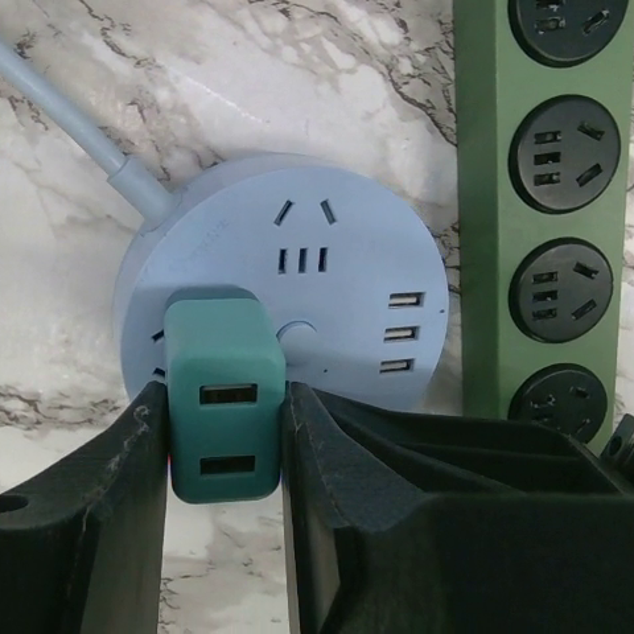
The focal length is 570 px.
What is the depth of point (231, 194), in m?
0.159
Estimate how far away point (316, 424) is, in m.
0.111
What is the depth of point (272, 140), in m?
0.199
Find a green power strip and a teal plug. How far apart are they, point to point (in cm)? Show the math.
Green power strip: at (544, 49), depth ≈ 17.1 cm
Teal plug: at (225, 362), depth ≈ 12.9 cm
Gap in the image plane ≈ 13.1 cm
Depth gap = 17.1 − 12.9 = 4.2 cm
Total distance = √(gap in the image plane² + depth gap²) = √(13.1² + 4.2²) = 13.8 cm
